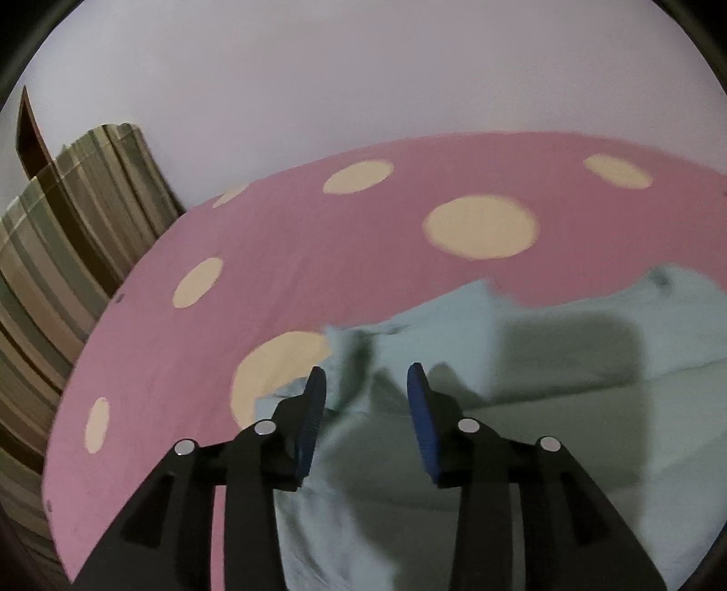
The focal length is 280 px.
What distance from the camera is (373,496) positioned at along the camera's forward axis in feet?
0.40

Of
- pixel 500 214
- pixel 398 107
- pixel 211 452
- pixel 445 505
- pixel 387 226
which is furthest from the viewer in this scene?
pixel 398 107

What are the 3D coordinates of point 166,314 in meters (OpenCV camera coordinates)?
(-0.284, 0.012, 0.321)

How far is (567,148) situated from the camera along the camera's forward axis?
287 millimetres

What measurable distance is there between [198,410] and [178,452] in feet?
0.57

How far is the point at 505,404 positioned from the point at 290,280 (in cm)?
21.9

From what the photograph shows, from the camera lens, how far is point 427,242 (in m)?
0.24

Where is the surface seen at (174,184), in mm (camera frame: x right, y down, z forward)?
(-579, -363, 632)

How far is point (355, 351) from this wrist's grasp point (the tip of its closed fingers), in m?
0.04

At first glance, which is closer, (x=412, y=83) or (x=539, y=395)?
(x=539, y=395)

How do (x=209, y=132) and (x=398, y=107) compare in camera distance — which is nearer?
(x=398, y=107)

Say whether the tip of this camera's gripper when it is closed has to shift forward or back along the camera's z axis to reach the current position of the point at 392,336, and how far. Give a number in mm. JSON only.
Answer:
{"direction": "forward", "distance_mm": 41}

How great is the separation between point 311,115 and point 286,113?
0.05m

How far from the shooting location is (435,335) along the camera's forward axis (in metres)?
0.16

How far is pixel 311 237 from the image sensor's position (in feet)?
1.01

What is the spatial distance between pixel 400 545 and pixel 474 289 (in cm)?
15.7

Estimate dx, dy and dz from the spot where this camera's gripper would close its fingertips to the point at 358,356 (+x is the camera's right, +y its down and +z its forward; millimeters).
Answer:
(-6, -4, 40)

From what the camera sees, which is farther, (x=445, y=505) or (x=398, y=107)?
(x=398, y=107)

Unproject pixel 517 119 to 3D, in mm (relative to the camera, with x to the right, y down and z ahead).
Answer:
(253, -316, 347)

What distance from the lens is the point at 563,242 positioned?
0.19 meters

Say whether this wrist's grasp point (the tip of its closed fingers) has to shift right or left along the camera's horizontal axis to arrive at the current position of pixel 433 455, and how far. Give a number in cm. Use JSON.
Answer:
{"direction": "right", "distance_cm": 1.9}

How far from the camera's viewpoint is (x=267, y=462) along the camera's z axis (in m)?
0.07

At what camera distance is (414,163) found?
35.3 cm

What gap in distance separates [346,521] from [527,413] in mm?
112

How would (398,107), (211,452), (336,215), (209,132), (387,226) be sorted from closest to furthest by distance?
(211,452)
(387,226)
(336,215)
(398,107)
(209,132)

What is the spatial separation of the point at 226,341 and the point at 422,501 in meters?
0.22

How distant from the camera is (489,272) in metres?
0.20
